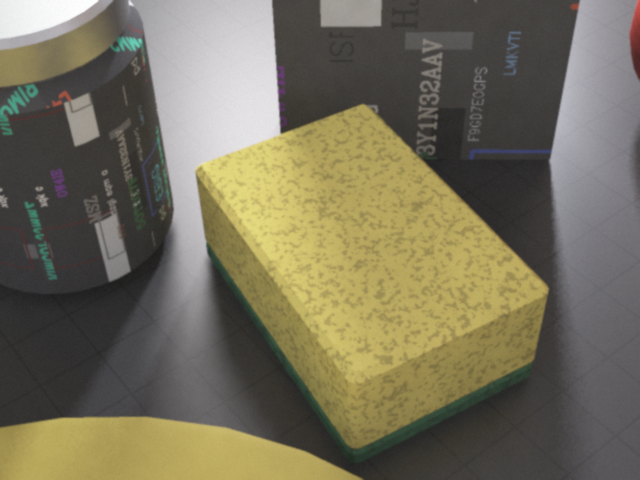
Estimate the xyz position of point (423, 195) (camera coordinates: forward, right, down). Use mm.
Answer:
(289, 30, -13)

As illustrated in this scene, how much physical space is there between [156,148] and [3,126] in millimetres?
55

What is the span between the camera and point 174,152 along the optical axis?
0.366 meters

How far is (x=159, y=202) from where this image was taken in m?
0.315

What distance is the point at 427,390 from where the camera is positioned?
0.264 meters

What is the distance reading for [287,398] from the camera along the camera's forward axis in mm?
287

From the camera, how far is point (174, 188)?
0.352 m

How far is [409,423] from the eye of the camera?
0.272m

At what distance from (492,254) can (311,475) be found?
78 millimetres

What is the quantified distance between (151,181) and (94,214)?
0.023 meters

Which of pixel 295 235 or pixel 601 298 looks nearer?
pixel 295 235

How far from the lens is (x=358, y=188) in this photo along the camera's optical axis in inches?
11.50

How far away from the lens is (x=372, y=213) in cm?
28.5

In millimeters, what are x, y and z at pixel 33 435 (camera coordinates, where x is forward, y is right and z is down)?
(258, -74, 51)

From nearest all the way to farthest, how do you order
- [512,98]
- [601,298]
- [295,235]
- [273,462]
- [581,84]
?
[273,462] < [295,235] < [601,298] < [512,98] < [581,84]

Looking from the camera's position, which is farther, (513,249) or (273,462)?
(513,249)

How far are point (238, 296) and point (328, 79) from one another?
81 millimetres

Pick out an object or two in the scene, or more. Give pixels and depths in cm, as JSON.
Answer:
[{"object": "sponge", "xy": [369, 278], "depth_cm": 26.7}]
